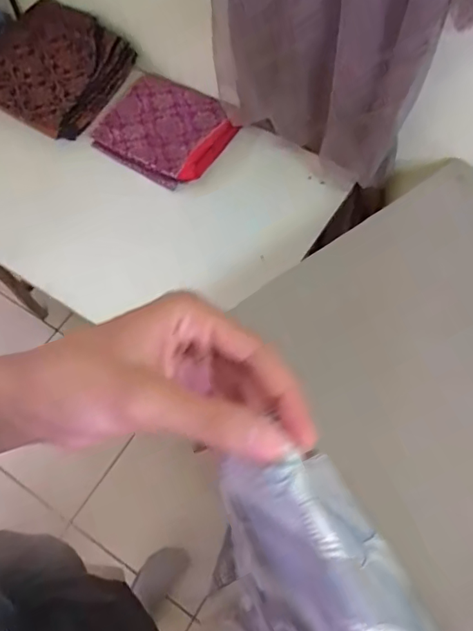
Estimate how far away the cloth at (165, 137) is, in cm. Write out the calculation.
Endpoints: (116, 100), (217, 158)
Physical size ~ 21.6 cm
Size in the image = sqrt((217 - 116)**2 + (158 - 100)**2) = 116 px
Focal length ~ 510 px
Distance from the camera = focal length * physical size / size in the image = 510 * 21.6 / 116 = 95.0 cm
